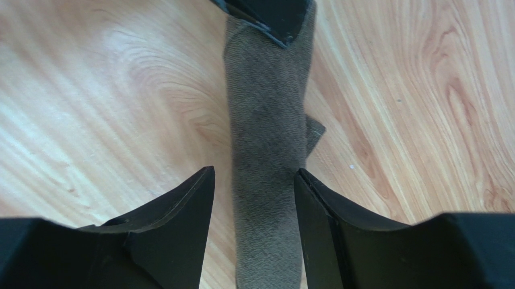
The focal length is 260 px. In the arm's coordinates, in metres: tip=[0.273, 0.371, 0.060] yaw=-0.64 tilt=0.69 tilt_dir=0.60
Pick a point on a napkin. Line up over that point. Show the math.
Napkin: pixel (266, 150)
Going straight down, the gripper lands at: (252, 171)
Gap right in the picture ≈ 0.009 m
Gap up in the picture ≈ 0.013 m
Picture right, in the arm's axes = (cos(yaw), sin(yaw)) = (cos(-0.64), sin(-0.64)) = (0.802, -0.597)
Picture up, in the arm's axes = (-sin(yaw), cos(yaw)) = (0.597, 0.802)
Move = gap right × picture right + gap up × picture up = 0.009 × (0.802, -0.597) + 0.013 × (0.597, 0.802) = (0.015, 0.005) m
New position = tip + move = (0.273, 0.371) + (0.015, 0.005) = (0.288, 0.376) m
Distance to move = √(0.015² + 0.005²) = 0.016 m
Lined up before the move (within 0.02 m)? 0.016 < 0.02, so yes
